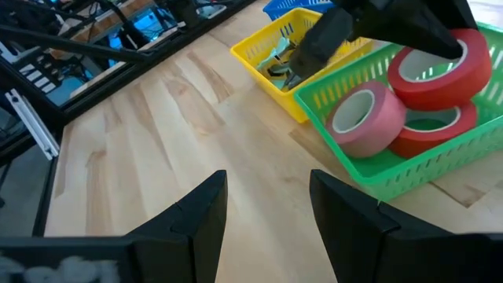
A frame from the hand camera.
Is the red tape roll at (x=434, y=93) rightward of where the gripper currently is? (Y/N)
Y
How far do I shift left or right to line up with the yellow bin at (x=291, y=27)?
Right: 4.5 cm
How much do the fingers need to go left or right to get in line with the pink roll at (x=365, y=120)?
Right: 7.6 cm
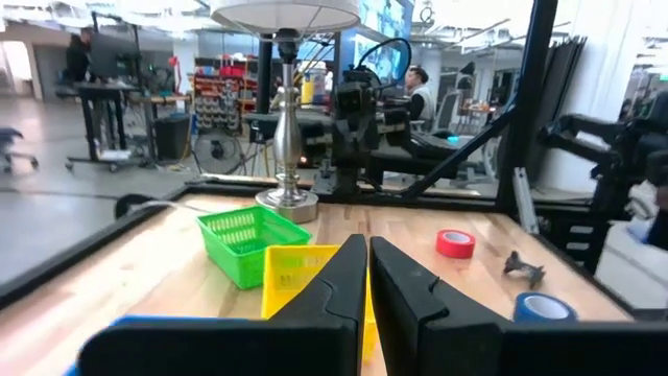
Is the yellow bin at (x=293, y=261) rightward of where the gripper currently is? (Y/N)
N
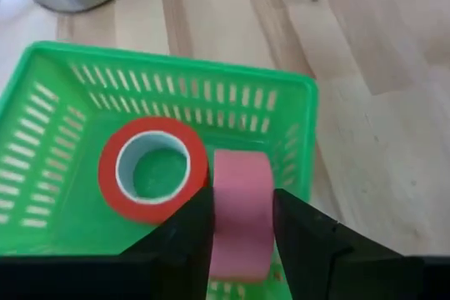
Is the green basket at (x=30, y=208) rightward of where the gripper currently is? (Y/N)
N
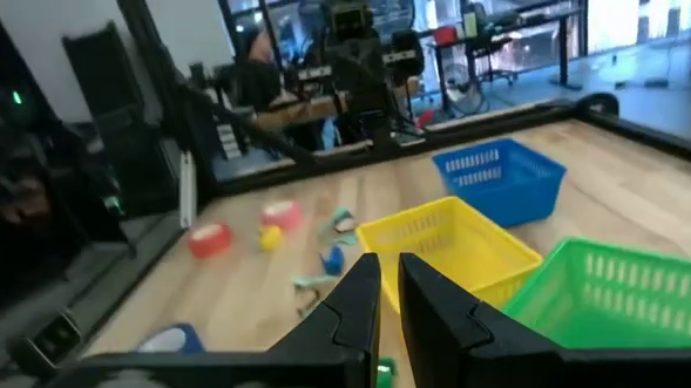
Is the yellow basket at (x=441, y=230) rightward of where the gripper currently is? (Y/N)
Y
